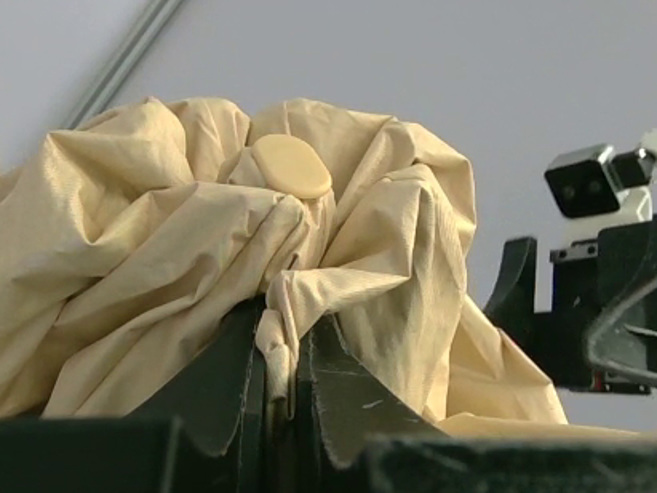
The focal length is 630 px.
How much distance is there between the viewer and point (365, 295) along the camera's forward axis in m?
0.119

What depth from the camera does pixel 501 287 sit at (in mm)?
410

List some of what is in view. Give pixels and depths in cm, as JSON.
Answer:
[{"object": "round tan cap", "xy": [290, 167], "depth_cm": 13.4}, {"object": "canopy", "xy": [173, 247], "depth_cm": 11.9}]

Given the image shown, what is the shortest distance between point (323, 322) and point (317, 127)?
56mm

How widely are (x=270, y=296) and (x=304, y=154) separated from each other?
4.1 cm

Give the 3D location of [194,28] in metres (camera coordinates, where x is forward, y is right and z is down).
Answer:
(0.901, -0.199, -0.323)

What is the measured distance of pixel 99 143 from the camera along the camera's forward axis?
0.132 metres

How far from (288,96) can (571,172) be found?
518 mm

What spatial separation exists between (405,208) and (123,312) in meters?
0.061

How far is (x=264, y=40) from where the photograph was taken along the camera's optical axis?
879mm

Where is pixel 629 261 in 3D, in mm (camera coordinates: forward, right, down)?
(373, 172, 9)

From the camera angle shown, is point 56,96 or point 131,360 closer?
point 131,360

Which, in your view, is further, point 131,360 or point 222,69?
point 222,69

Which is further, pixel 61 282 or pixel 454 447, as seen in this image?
pixel 61 282

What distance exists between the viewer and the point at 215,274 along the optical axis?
0.376 feet

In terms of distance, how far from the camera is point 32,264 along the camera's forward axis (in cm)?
11.8

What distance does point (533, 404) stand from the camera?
0.583 ft

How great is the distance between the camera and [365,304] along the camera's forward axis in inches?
4.96
